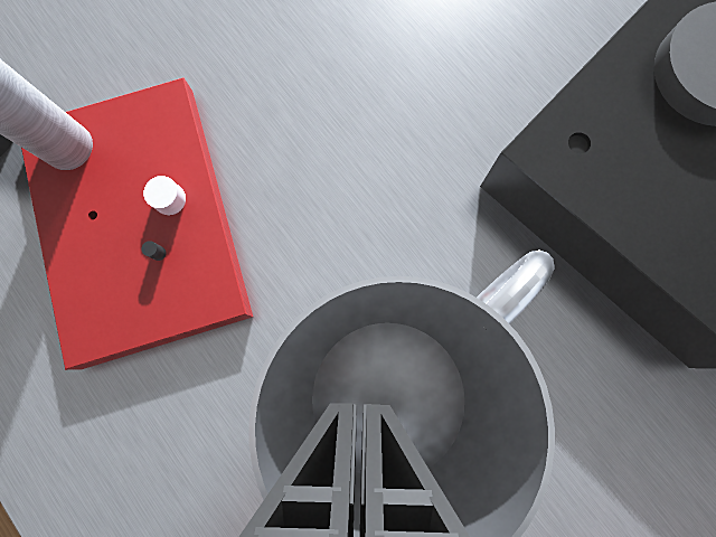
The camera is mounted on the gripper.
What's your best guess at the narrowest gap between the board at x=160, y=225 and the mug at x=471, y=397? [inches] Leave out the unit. 1.5
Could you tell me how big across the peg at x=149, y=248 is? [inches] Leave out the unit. 0.3
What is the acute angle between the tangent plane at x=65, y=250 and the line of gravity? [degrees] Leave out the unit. 90
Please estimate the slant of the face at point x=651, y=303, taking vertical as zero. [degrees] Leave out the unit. 0
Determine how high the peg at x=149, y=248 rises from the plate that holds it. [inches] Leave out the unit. 0.4
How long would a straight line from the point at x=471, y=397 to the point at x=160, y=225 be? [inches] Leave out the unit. 6.6
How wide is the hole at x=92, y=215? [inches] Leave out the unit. 0.2
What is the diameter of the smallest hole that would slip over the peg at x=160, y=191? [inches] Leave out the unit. 0.6
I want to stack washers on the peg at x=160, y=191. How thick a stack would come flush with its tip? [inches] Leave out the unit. 0.5
